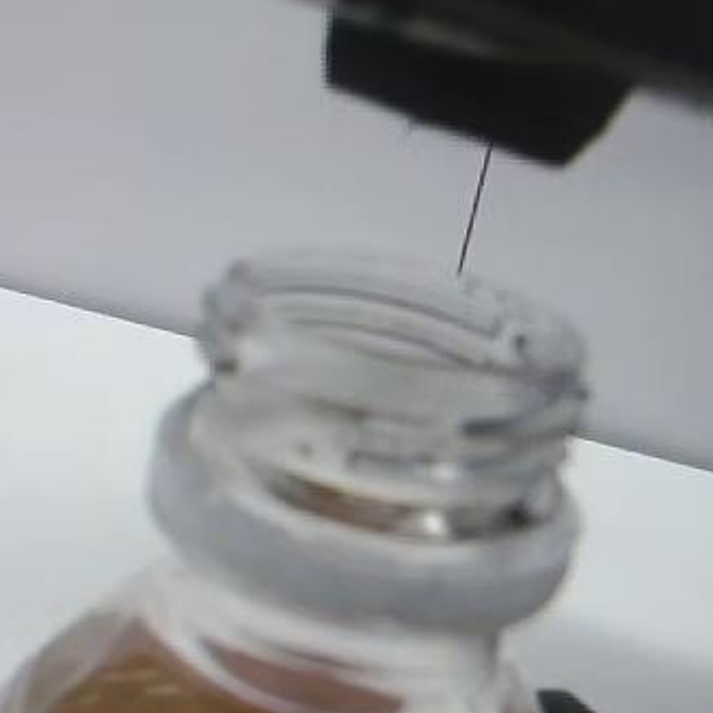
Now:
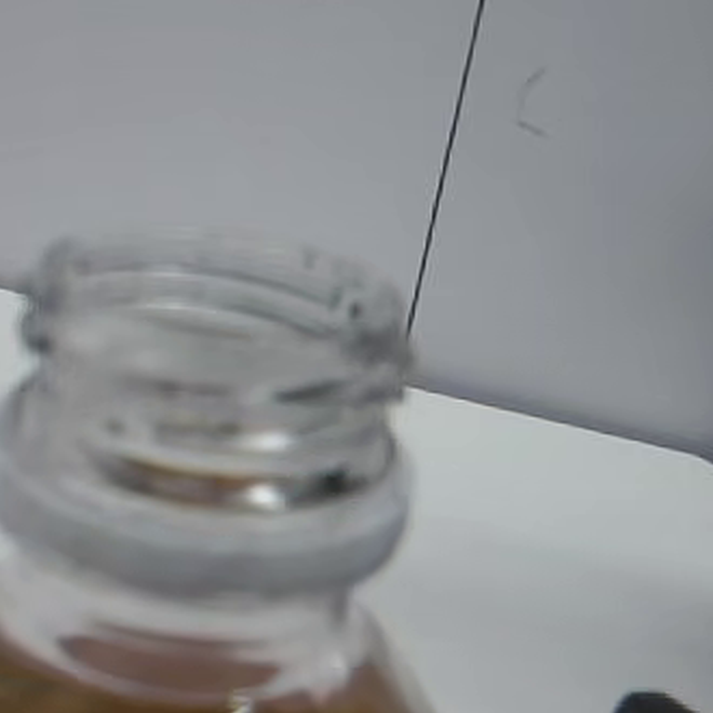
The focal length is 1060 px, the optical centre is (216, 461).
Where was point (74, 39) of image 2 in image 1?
[113, 52]
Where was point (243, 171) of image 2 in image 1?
[278, 185]
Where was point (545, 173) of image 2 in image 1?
[583, 191]
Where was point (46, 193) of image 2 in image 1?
[82, 203]
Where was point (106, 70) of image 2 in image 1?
[145, 82]
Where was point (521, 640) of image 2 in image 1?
[554, 661]
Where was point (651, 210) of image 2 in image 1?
[689, 230]
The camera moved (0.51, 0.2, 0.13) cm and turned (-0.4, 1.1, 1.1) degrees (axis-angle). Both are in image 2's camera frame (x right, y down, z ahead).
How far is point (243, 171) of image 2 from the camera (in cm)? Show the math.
Match in image 1: (278, 185)
Lens distortion: small
Corrected for the turn = (278, 185) rotated by (0.4, -1.1, -1.1) degrees = (252, 176)
Parallax in x = 252 - 243 = 9 px, too small to triangulate
Depth ≈ 58.8 cm
